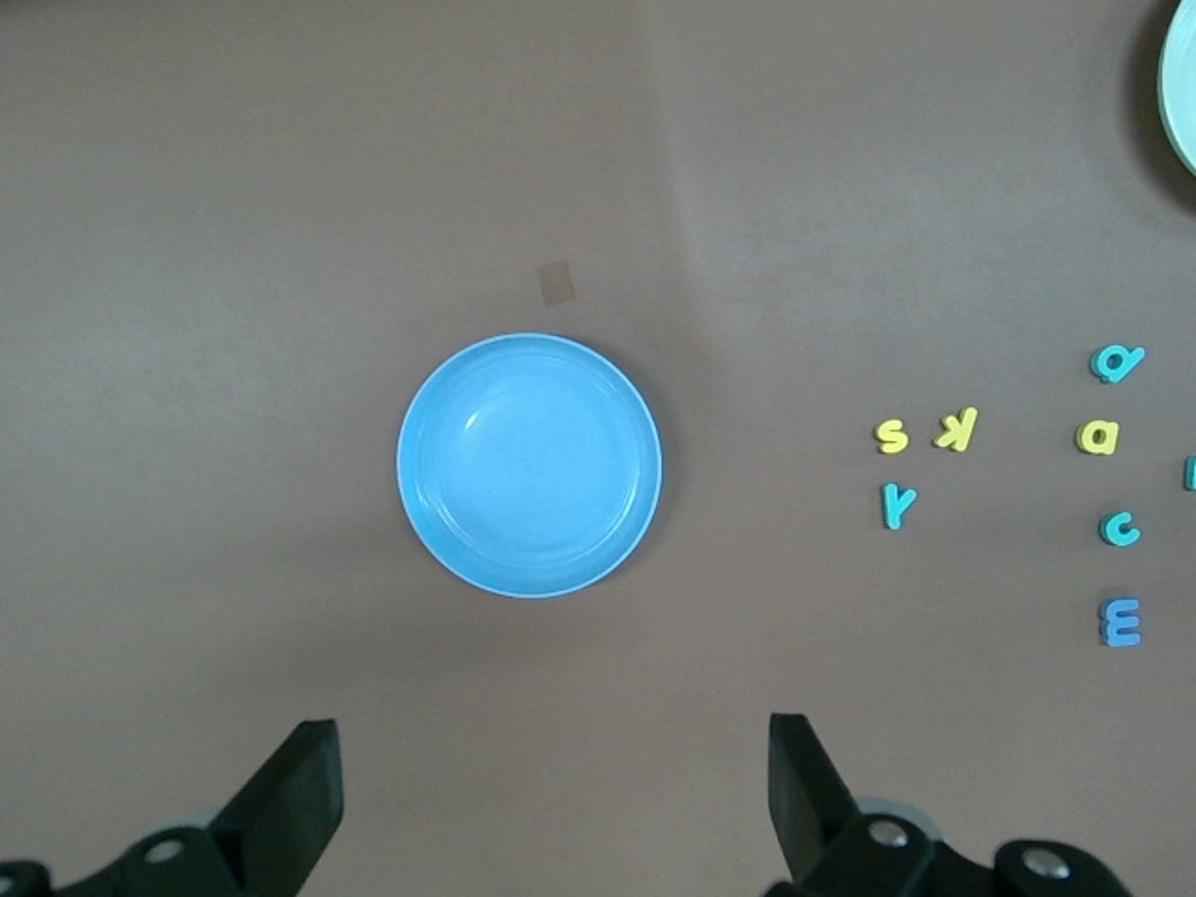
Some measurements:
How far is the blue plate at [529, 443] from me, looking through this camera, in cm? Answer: 55.5 cm
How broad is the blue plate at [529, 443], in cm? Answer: 19.8 cm
